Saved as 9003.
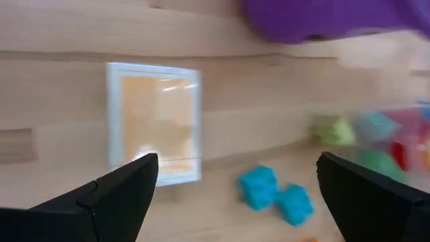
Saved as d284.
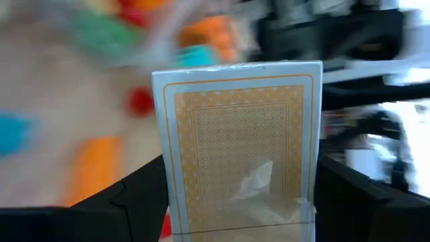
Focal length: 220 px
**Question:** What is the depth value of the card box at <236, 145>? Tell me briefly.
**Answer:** The depth at the card box at <236, 145> is 8.8cm.

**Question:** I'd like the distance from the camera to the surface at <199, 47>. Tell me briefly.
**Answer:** The depth at the surface at <199, 47> is 31.5cm.

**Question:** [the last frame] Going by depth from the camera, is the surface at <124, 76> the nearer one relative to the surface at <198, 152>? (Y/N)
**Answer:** N

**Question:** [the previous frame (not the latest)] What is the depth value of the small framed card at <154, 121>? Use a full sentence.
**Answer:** The picture puts the small framed card at <154, 121> at a depth of 16.3cm.

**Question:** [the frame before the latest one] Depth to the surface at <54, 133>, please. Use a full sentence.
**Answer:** Looking through the camera, the surface at <54, 133> is about 15.0cm away.

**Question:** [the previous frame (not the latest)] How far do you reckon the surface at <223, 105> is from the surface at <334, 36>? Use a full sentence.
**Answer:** The Euclidean distance from the surface at <223, 105> to the surface at <334, 36> measures 10.7cm.

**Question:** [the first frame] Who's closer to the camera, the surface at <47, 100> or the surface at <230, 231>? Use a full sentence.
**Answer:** Comparing the surface at <47, 100> and the surface at <230, 231>, the smaller distance from the camera belongs to the surface at <47, 100>.

